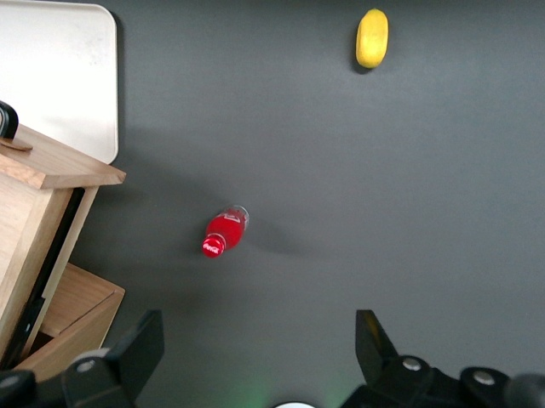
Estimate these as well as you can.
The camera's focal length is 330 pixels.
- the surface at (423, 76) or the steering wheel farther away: not in frame
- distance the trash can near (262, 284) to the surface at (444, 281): not in this picture
- can see the red bottle: yes
